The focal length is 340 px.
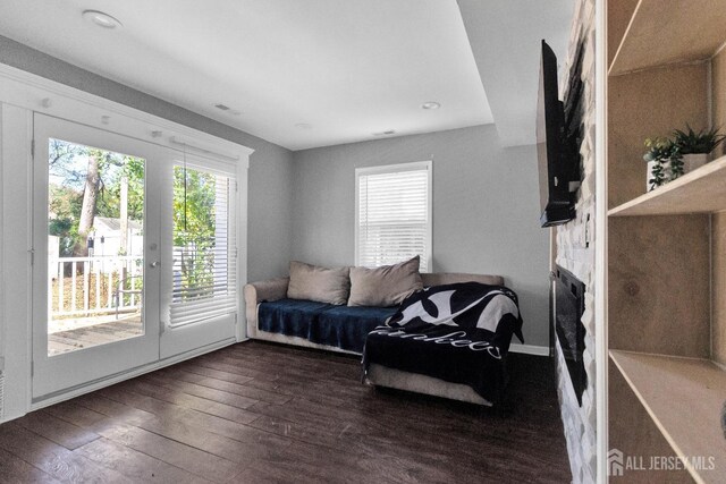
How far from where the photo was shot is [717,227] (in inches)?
32.0

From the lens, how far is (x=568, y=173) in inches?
60.2

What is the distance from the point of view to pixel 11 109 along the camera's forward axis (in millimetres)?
2285

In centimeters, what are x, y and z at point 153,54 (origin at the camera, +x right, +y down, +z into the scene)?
(-151, -135, 248)

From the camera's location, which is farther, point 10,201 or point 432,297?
point 432,297

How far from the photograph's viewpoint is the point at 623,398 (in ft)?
2.97

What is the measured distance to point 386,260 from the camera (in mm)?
4445

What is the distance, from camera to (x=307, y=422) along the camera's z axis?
2.25 metres

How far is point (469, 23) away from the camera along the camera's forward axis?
1.77 metres

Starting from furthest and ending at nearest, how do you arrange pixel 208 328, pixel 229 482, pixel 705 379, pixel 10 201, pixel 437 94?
1. pixel 208 328
2. pixel 437 94
3. pixel 10 201
4. pixel 229 482
5. pixel 705 379

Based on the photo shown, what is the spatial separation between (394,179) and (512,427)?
305 centimetres

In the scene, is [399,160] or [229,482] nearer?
[229,482]

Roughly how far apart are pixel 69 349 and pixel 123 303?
0.48m

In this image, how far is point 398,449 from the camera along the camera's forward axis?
1.95m

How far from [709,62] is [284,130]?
3.91 metres

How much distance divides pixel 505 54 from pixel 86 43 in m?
2.76

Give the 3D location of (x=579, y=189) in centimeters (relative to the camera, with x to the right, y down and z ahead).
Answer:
(98, -24, 156)

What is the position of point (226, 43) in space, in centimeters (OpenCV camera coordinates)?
(-92, -134, 232)

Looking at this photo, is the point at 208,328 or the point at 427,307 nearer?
the point at 427,307

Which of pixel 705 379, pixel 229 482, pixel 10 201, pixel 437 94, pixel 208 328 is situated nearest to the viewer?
pixel 705 379

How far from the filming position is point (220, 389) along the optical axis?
278 cm

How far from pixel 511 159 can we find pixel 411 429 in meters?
3.01

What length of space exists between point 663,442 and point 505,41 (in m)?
1.94
